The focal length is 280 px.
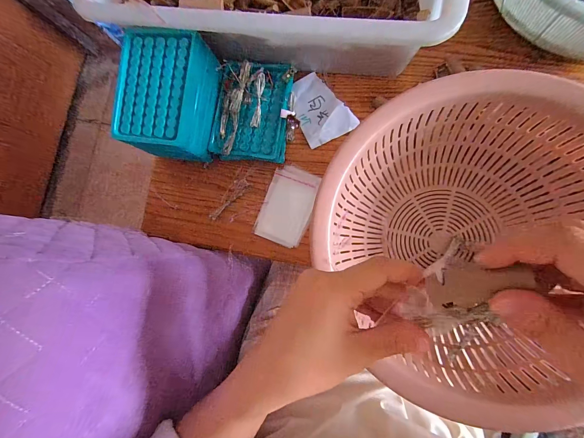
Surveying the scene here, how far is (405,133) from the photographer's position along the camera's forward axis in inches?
11.49

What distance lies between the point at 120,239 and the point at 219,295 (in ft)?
0.417

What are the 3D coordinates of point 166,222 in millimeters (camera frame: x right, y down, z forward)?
(-184, 5, 408)

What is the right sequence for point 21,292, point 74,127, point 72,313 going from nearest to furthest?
point 21,292, point 72,313, point 74,127

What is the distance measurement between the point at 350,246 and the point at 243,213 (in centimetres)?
15.6

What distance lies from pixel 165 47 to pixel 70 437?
377 mm

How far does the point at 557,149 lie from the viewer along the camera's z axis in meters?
0.266

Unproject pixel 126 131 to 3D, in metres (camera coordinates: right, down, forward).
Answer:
(-0.197, -0.105, 0.334)

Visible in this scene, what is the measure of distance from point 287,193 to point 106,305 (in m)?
0.241

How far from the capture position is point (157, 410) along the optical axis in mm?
280

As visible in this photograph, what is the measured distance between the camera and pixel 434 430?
0.289 metres

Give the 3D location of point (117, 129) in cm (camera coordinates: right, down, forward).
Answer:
(-20.7, -10.7, 33.3)

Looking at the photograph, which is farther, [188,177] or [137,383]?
[188,177]

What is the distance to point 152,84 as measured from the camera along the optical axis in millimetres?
326

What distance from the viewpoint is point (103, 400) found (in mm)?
224

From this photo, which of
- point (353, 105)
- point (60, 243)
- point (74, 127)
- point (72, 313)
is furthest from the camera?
point (74, 127)

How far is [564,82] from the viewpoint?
0.224 metres

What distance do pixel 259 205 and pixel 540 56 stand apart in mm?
388

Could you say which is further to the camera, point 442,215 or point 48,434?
point 442,215

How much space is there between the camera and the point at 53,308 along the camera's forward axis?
0.180 m

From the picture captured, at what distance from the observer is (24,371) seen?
0.175m

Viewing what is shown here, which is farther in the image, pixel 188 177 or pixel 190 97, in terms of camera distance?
pixel 188 177

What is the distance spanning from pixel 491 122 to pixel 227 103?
0.306 m
